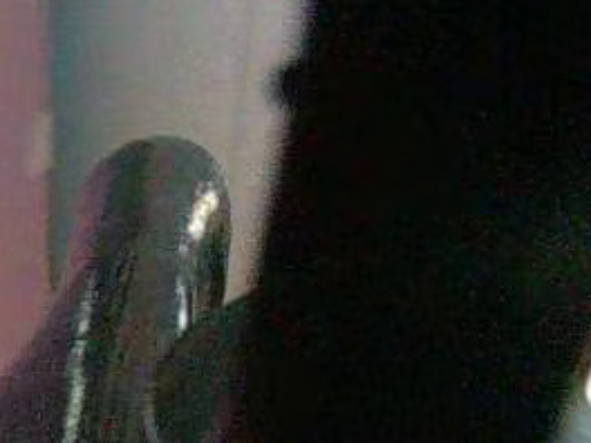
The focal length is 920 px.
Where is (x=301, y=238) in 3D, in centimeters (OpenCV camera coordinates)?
(0.0, 0.1, 6.2)

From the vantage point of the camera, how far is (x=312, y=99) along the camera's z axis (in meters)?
0.06

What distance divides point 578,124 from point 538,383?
0.02 metres

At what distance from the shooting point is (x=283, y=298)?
2.43 inches

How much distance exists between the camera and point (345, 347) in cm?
6.3

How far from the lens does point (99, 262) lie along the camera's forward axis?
0.260 feet

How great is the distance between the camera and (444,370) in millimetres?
64

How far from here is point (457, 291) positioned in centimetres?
6.3

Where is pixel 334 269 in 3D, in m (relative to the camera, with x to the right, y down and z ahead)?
(0.002, 0.003, 0.062)

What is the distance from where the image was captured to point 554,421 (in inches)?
2.53

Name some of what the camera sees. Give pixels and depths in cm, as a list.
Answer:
- black grip (511, 90): 6.0 cm

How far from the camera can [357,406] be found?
6.4 centimetres
